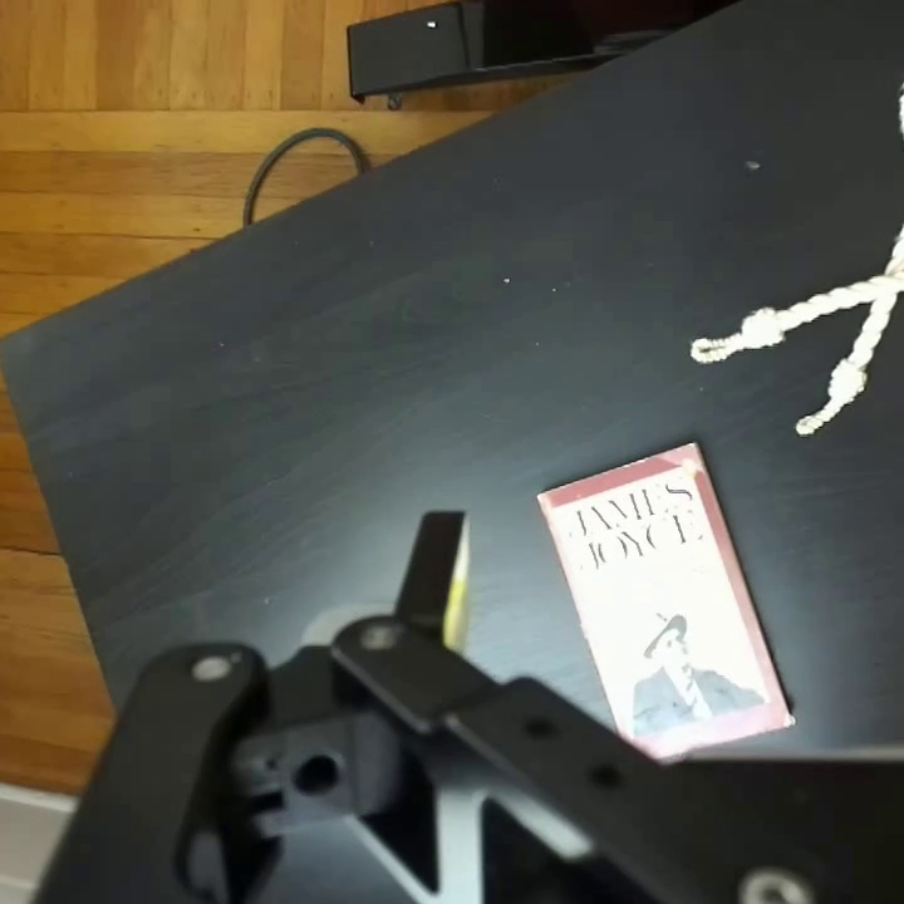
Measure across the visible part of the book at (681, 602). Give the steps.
Real span ≈ 10.8 cm
Edges: (586, 636), (745, 581)
Span in pixels = sqrt((745 - 586)^2 + (636 - 581)^2) = 168 px
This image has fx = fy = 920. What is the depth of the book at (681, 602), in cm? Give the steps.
Distance from the camera = focal length * real span / span in pixels = 920 * 10.8 / 168 = 59.1 cm
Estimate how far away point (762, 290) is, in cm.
56.2
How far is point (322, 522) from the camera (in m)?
0.642
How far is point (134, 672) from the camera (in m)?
0.685
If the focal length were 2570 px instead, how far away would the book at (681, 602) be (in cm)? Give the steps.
Distance from the camera = focal length * real span / span in pixels = 2570 * 10.8 / 168 = 165.2 cm
